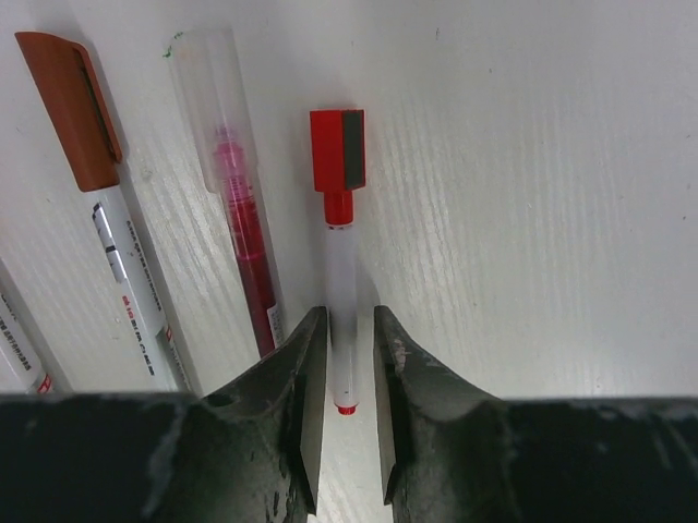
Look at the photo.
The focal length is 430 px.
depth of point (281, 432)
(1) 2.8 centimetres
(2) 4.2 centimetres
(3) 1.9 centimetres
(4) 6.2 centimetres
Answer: 4
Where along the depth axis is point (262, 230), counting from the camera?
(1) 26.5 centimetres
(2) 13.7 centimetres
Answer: 2
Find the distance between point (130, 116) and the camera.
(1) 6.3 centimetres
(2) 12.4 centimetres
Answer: 2
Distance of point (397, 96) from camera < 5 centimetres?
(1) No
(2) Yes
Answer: 1
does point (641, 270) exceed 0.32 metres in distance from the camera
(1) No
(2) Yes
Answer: 1
